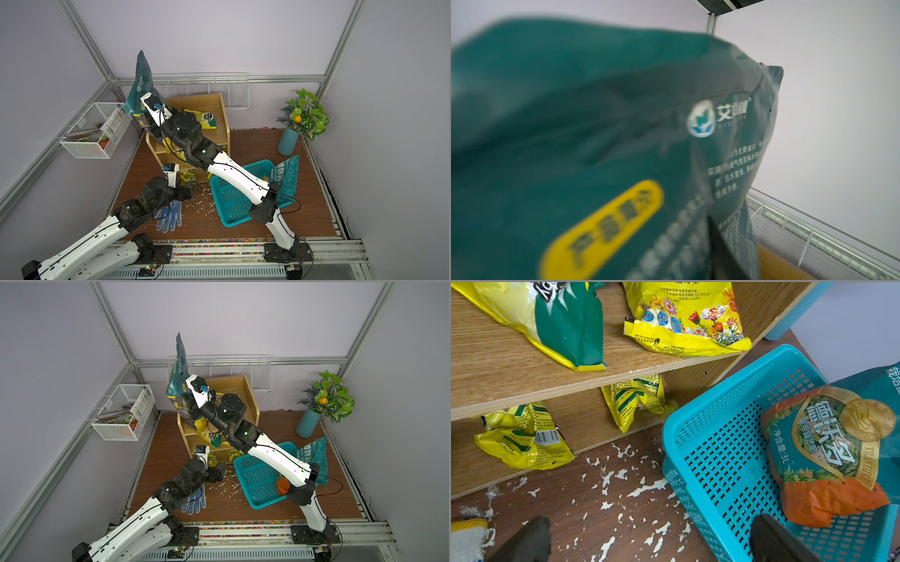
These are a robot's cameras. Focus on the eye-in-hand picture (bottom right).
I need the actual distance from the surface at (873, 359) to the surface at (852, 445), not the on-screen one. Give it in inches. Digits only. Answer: 18
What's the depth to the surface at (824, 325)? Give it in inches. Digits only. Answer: 27
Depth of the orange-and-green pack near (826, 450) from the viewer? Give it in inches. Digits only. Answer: 13
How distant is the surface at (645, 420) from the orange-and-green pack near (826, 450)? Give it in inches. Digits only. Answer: 10
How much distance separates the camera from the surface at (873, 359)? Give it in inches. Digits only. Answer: 25
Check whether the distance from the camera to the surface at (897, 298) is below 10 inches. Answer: No
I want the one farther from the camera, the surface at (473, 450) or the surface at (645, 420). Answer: surface at (645, 420)
